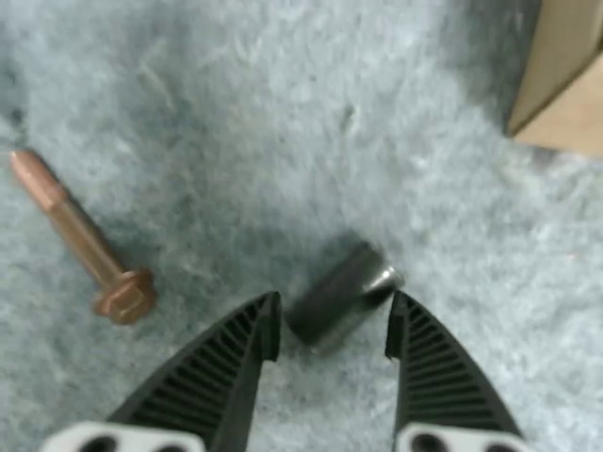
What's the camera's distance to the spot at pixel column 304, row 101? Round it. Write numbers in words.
fourteen centimetres
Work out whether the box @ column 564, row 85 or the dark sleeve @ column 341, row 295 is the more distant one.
the dark sleeve
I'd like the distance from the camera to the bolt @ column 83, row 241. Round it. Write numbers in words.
fourteen centimetres
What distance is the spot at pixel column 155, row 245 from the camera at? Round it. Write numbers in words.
fourteen centimetres
